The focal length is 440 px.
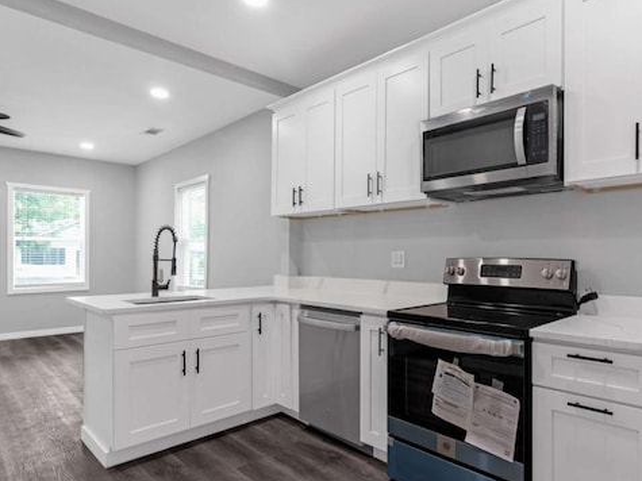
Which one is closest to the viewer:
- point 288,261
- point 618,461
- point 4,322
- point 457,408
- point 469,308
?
point 618,461

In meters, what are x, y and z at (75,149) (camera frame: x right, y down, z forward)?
(-3.41, -1.26, 6.37)

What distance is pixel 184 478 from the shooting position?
237cm

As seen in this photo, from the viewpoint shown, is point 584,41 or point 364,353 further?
point 364,353

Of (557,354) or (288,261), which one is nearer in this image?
(557,354)

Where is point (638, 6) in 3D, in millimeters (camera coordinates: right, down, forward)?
(1334, -982, 1808)

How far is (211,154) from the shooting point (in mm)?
5354

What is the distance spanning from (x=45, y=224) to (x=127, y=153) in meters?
1.60

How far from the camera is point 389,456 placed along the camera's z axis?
7.44ft

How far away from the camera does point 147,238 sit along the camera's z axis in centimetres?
692

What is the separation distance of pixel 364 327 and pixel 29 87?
371cm

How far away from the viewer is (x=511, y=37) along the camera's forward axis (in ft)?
7.25

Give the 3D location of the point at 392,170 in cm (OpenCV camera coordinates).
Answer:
(46, -44, 280)

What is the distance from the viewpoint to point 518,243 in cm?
251

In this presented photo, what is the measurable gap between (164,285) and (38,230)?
15.3 feet

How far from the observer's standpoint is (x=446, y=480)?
2.00 m

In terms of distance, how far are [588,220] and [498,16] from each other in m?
1.16

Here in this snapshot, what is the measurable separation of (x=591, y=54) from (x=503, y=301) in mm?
1259

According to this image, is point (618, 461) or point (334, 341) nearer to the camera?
point (618, 461)

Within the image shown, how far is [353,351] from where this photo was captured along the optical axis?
8.41 ft

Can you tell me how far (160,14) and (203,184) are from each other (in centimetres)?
273

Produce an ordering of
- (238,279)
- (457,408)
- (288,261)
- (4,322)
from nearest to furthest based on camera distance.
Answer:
(457,408), (288,261), (238,279), (4,322)

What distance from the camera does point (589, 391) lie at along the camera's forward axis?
5.31 feet
